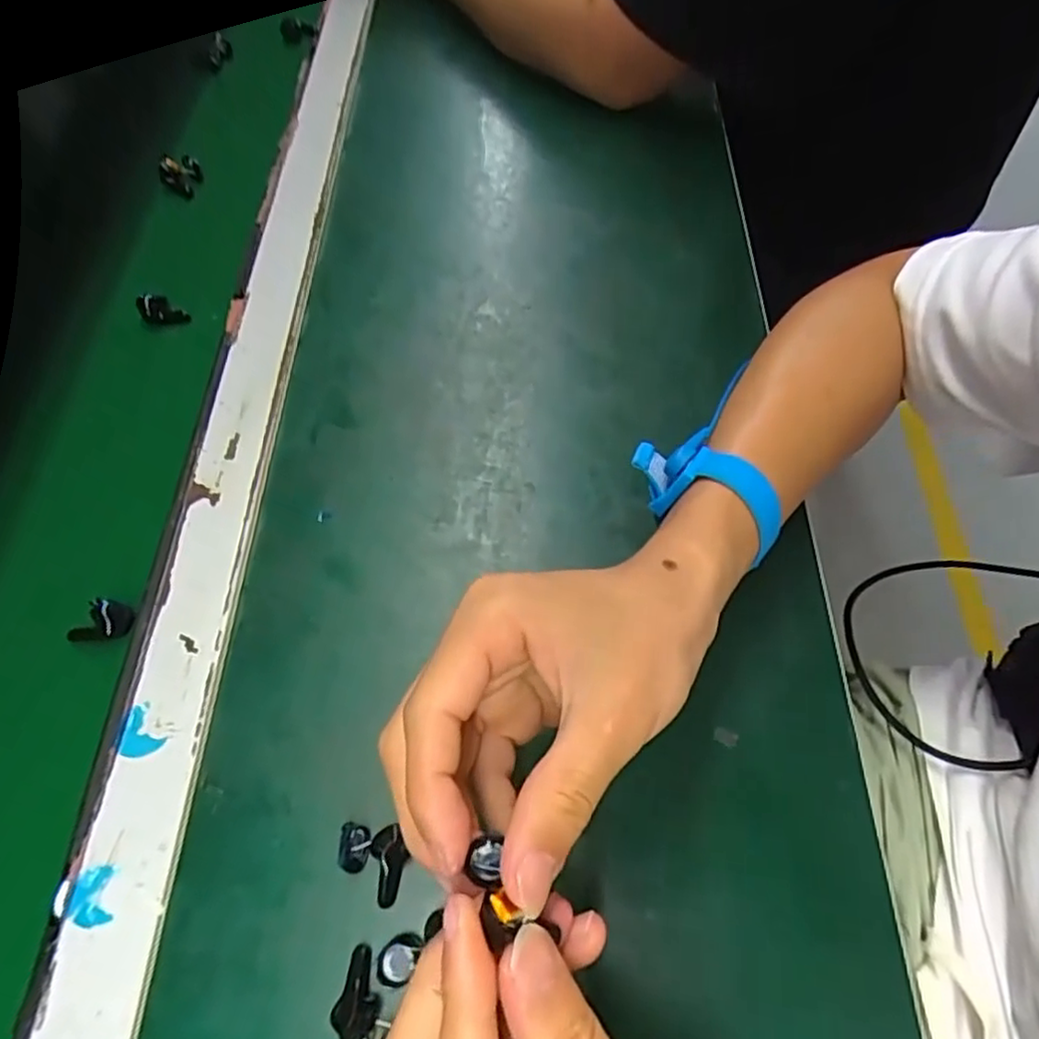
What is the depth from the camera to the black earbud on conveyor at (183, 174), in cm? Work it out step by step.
Edges: (158, 176), (203, 176)
Actual span across the line of sight ≈ 3.3 cm
Span in the image = 203 − 158 = 45 px
Focal length ≈ 660 px
Depth = focal length × actual span / span in the image = 660 × 3.3 / 45 = 48.4 cm
